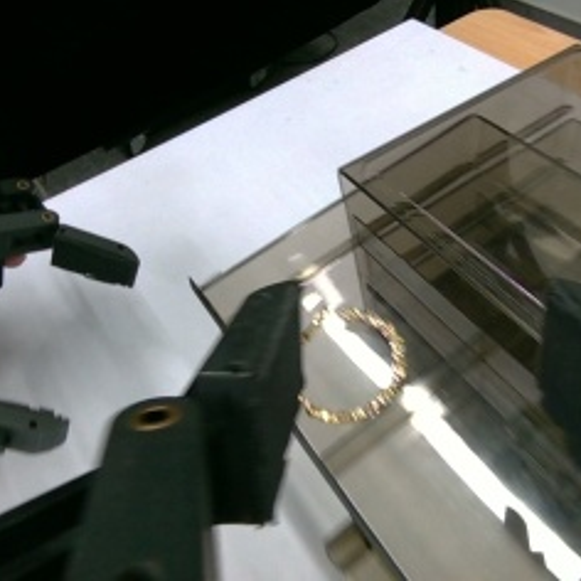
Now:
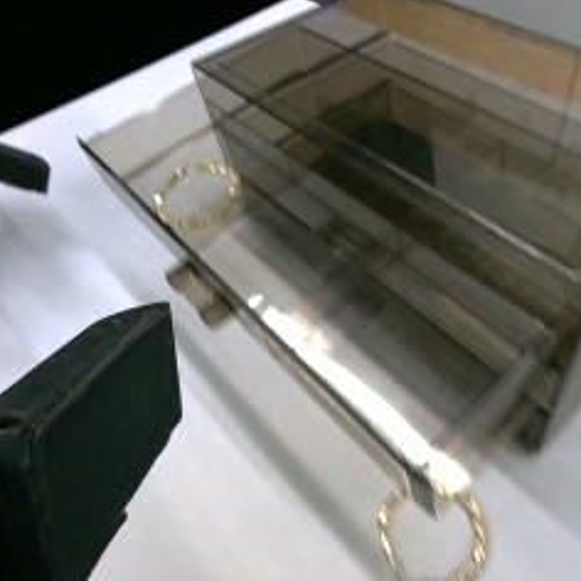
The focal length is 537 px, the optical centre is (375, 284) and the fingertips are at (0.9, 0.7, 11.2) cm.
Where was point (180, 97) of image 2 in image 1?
[322, 215]
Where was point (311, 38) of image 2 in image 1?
[487, 127]
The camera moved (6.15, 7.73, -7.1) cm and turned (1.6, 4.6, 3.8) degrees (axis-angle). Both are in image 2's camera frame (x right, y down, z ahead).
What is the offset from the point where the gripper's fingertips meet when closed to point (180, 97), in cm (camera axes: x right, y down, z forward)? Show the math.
Same point in image 1: (322, 215)
Lens distortion: small
Corrected for the turn = (322, 215) rotated by (-1.6, -4.6, -3.8) degrees = (274, 235)
Shift in y = 235 - 97 = 138 px
Pixels from centre = 235 - 284 = -49 px
Depth = (focal length × move down - pixels from centre × move ahead) / shift = (537 × 7.73 - (-49) × (-7.1)) / 138 = (4151.01 - 347.9) / 138 = 3803.11 / 138 = 27.6 cm
Right of the camera = (x - centre x) × depth / focal length = (180 - 375) × 27.6 / 537 = -10.0 cm
Down from the camera = (y - centre y) × depth / focal length = (97 - 284) × 27.6 / 537 = -9.6 cm
Offset = (right, down, depth) - fingertips = (-10.0, -9.6, 27.6) - (0.9, 0.7, 11.2) = (-10.9, -10.3, 16.4) cm
Between the fingers? no
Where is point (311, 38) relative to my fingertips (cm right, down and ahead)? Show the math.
Same point in image 1: (487, 127)
Lens distortion: small
Corrected for the turn = (487, 127) rotated by (-1.6, -4.6, -3.8) degrees = (432, 139)
Shift in x = 432 - 311 = 121 px
Pixels from centre = 432 - 375 = 57 px
Depth = (focal length × move right - pixels from centre × move ahead) / shift = (537 × 6.15 - 57 × (-7.1)) / 121 = (3302.55 - (-404.7)) / 121 = 3707.25 / 121 = 30.6 cm
Right of the camera ≈ -3.7 cm
Down from the camera ≈ -14.2 cm
Offset = (right, down, depth) - fingertips = (-3.7, -14.2, 30.6) - (0.9, 0.7, 11.2) = (-4.6, -14.9, 19.4) cm
Between the fingers? no
